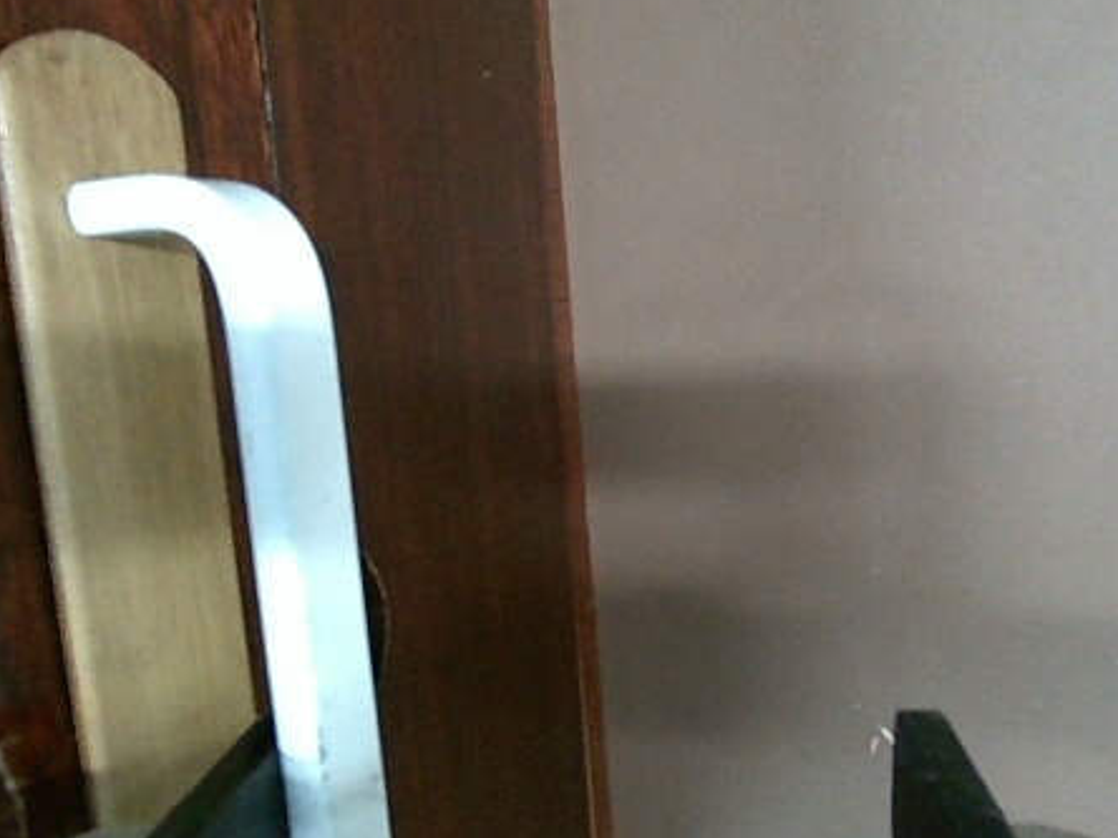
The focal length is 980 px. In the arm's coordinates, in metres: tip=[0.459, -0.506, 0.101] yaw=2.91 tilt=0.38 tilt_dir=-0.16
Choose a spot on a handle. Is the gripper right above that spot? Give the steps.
Handle: at (253, 245)
Spot straight below the gripper: (784, 572)
Gap right in the picture ≈ -0.020 m
Gap up in the picture ≈ 0.087 m
Picture right, in the arm's axes = (cos(yaw), sin(yaw)) = (cos(2.91), sin(2.91)) = (-0.973, 0.230)
Picture up, in the arm's axes = (-sin(yaw), cos(yaw)) = (-0.230, -0.973)
Move = gap right × picture right + gap up × picture up = -0.020 × (-0.973, 0.230) + 0.087 × (-0.230, -0.973) = (-0.001, -0.089) m
Target = tip + move = (0.459, -0.506) + (-0.001, -0.089) = (0.458, -0.595) m
Length of the move = √((-0.001)² + (-0.089)²) = 0.089 m
Lined up (within 0.02 m)? 0.089 ≥ 0.02, so no
